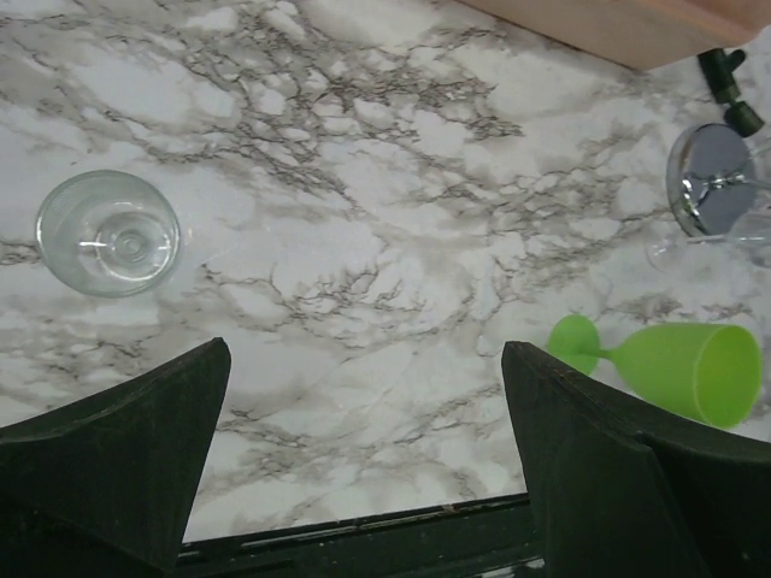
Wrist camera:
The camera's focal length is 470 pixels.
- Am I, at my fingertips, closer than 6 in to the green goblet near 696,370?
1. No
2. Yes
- 1
